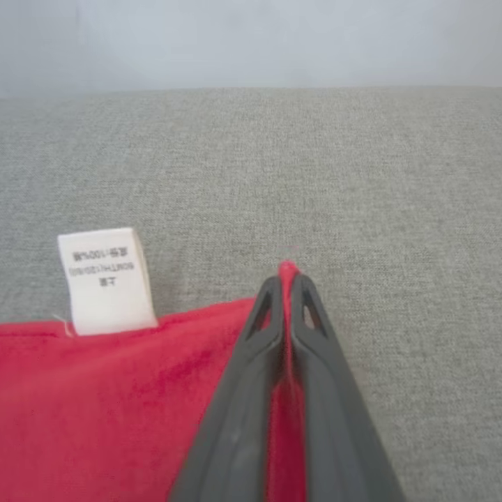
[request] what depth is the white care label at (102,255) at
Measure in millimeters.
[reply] Approximately 106 millimeters
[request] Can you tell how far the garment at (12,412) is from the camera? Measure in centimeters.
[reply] Approximately 10.3 centimeters
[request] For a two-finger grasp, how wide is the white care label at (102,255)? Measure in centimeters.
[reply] Approximately 2.5 centimeters
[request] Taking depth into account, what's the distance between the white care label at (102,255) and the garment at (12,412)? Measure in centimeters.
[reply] Approximately 5.6 centimeters
